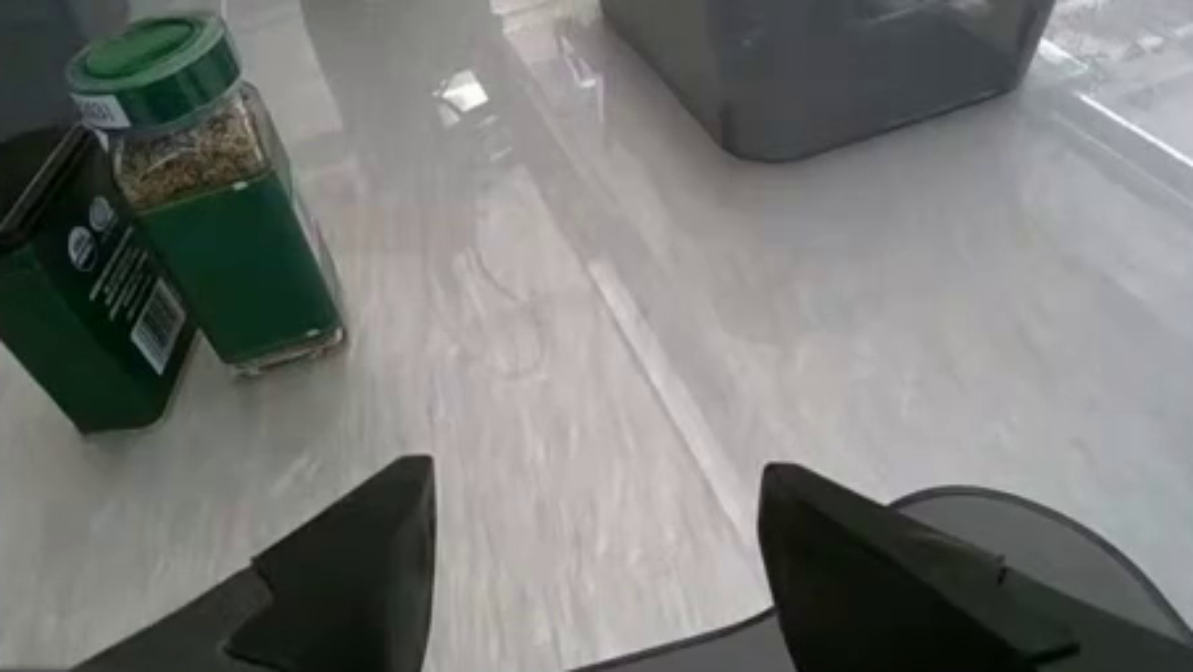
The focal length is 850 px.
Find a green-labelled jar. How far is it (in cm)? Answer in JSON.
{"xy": [175, 106], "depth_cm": 22.6}
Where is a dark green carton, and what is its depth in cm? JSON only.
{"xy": [40, 251], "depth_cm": 23.5}
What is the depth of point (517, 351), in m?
0.277
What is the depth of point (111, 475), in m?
0.271
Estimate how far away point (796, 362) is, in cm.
25.4
